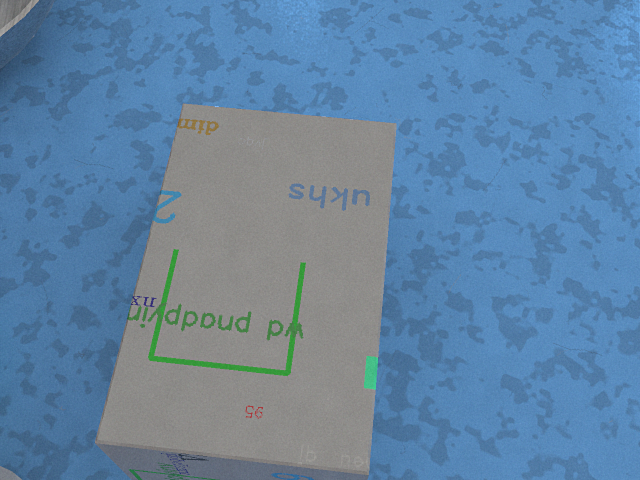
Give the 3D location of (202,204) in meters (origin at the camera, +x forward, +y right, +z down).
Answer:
(0.259, -0.041, -0.012)

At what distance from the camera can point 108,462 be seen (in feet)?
0.91

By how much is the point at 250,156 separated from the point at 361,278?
0.06 m

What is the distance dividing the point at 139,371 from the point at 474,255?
15.7cm

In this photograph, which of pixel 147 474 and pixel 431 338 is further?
pixel 431 338

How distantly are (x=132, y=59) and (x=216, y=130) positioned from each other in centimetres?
12.6

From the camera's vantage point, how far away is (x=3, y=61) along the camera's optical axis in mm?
335

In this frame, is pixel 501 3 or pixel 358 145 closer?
pixel 358 145

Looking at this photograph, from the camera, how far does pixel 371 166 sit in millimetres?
267

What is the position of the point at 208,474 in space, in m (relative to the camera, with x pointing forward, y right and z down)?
(0.240, -0.036, 0.075)

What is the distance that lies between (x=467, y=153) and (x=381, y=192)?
10.1cm

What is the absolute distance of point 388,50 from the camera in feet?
1.25

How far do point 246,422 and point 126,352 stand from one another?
44 millimetres

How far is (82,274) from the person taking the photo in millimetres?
316

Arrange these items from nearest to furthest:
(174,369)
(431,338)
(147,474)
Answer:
(174,369)
(147,474)
(431,338)

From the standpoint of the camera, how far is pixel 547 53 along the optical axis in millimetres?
379

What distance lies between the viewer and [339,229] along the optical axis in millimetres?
254

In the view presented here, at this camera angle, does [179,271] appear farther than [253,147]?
No

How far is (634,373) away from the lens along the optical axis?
29.6 cm

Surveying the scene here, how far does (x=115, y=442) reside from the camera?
0.22m

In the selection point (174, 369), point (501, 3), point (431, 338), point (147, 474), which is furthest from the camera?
point (501, 3)

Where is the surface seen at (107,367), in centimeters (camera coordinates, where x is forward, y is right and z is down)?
(29.6, -8.4, 5.0)

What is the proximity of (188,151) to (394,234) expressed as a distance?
0.10 m
